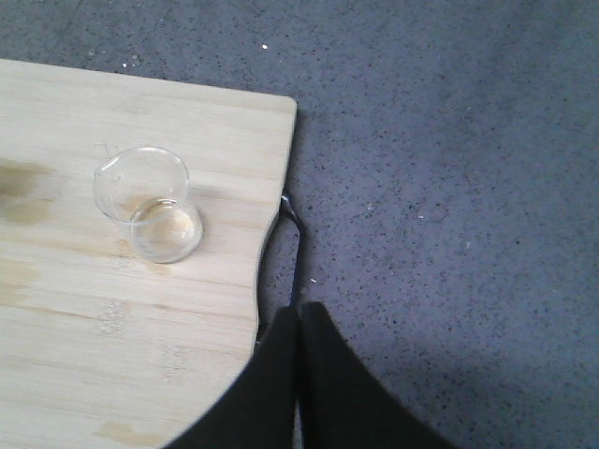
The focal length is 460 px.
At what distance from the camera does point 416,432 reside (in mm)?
64

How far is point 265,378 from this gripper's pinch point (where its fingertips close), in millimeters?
38

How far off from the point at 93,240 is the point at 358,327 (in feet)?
0.584

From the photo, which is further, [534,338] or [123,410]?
[534,338]

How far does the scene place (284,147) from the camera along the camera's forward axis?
33.4 cm

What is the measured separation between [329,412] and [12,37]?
1.490 ft

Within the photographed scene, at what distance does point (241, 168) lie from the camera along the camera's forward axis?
1.064 ft

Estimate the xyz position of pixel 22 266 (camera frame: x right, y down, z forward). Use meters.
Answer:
(-0.172, 0.032, 0.284)

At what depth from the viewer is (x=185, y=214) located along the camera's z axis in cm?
29.7

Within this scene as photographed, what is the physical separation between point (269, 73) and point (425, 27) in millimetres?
157

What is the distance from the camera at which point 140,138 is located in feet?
1.091

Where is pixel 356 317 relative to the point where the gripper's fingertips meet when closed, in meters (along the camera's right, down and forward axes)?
(0.033, 0.034, 0.177)

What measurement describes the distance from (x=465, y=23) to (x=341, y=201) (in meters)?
0.233

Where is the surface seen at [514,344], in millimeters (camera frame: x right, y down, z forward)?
(133, 82, 291)

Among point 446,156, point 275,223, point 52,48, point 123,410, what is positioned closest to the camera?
point 123,410

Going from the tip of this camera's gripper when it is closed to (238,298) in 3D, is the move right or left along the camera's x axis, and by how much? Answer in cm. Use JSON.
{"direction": "left", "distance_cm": 4.0}

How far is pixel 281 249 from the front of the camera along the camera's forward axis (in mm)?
315

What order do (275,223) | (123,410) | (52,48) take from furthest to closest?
(52,48) > (275,223) > (123,410)

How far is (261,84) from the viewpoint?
1.271 feet

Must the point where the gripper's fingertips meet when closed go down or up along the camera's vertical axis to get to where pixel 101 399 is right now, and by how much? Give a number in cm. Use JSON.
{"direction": "down", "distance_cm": 6.8}

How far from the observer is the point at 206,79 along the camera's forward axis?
38.7 centimetres

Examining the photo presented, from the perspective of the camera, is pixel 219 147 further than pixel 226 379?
Yes

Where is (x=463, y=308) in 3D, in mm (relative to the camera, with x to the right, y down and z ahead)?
(105, 61, 301)

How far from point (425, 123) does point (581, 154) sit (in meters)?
0.124

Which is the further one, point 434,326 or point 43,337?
point 434,326

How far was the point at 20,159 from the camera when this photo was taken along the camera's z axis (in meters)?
0.321

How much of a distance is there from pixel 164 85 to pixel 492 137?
0.263 m
